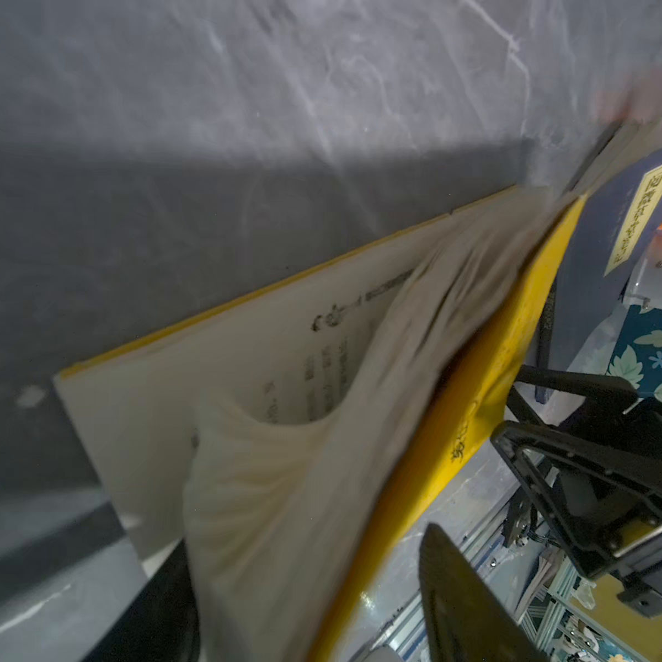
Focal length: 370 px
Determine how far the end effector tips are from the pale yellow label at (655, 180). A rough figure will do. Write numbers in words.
thirty-three centimetres

